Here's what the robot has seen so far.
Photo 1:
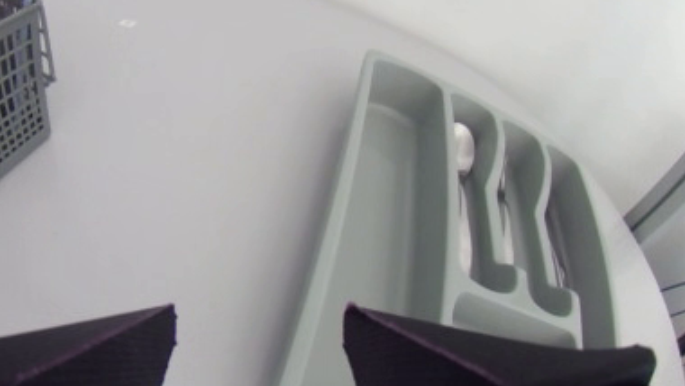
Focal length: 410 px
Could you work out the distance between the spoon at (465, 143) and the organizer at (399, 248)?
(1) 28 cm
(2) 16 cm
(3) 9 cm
2
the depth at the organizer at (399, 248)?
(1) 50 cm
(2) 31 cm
2
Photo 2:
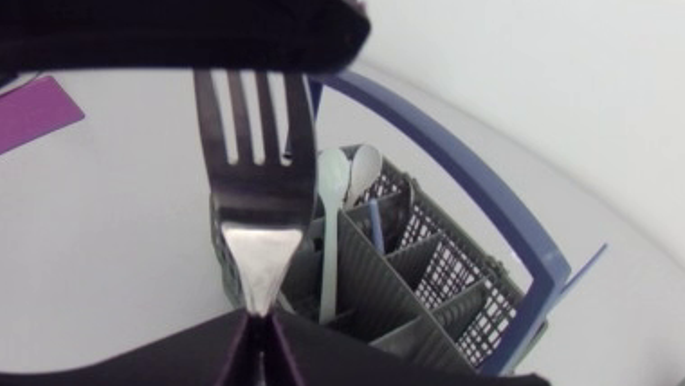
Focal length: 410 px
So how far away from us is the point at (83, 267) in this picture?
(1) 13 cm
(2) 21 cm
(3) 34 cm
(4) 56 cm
3
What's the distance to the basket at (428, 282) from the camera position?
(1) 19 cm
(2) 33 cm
2
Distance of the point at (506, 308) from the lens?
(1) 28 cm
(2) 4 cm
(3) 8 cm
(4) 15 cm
1
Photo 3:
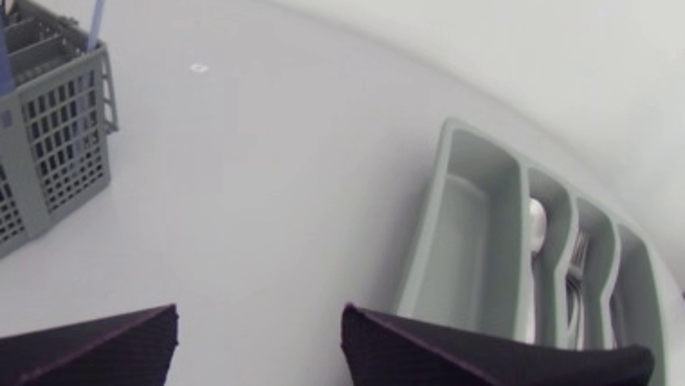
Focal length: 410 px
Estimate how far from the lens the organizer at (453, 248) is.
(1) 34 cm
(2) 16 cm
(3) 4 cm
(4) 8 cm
1
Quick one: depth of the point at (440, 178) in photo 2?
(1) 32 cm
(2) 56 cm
2
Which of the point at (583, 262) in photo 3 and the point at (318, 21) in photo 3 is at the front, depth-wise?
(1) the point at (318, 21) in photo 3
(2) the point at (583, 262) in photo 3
2
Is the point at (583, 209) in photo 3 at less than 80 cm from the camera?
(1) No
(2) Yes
2
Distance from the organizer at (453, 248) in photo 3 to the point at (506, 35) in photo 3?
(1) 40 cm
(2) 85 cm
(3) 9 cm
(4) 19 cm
1
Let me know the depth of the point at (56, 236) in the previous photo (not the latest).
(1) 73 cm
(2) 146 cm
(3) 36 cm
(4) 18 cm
3
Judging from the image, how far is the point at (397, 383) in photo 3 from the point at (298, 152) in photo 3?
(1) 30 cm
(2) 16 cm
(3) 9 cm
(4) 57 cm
1
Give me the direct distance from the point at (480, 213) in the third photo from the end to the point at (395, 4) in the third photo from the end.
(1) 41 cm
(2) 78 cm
1
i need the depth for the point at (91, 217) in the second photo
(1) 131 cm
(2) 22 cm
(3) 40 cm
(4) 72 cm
3
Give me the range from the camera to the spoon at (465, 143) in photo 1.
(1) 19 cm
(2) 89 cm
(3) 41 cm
3
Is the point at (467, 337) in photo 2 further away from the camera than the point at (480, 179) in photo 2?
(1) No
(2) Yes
2
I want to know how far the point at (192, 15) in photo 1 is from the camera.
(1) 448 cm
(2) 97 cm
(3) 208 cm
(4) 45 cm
4
